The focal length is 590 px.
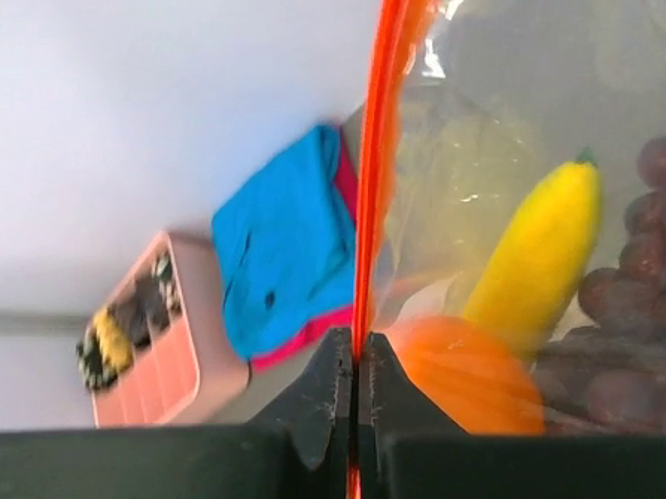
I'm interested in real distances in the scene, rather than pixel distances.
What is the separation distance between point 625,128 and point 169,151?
0.47m

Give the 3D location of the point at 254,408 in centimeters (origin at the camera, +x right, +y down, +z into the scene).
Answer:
(-10.1, 20.6, 75.0)

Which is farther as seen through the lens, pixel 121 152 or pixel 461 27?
pixel 121 152

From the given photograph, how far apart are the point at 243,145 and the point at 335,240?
0.18 m

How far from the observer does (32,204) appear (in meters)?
0.70

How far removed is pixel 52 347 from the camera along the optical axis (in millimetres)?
921

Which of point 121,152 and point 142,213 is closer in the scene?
point 121,152

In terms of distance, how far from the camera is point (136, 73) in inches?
22.22

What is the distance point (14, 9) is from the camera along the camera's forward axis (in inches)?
18.82

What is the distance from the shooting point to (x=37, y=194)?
0.69 m

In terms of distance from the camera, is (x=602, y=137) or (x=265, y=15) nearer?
(x=602, y=137)

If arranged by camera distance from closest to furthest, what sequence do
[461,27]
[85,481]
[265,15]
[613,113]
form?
1. [85,481]
2. [613,113]
3. [265,15]
4. [461,27]

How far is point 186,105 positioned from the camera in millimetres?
616

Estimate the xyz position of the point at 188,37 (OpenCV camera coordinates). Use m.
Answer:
(-0.129, -0.189, 0.541)

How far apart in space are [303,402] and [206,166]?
25.63 inches

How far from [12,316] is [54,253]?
0.560 feet

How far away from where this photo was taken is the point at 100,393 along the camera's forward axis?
0.91 metres

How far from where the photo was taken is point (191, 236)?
82.9 centimetres

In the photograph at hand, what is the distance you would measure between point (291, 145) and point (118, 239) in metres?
0.29

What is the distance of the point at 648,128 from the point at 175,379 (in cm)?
64.0

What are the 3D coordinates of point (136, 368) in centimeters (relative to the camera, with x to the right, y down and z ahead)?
(-28.8, 17.6, 86.6)

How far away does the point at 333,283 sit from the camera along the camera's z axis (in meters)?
0.62

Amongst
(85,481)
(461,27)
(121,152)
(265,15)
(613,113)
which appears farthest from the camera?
(121,152)
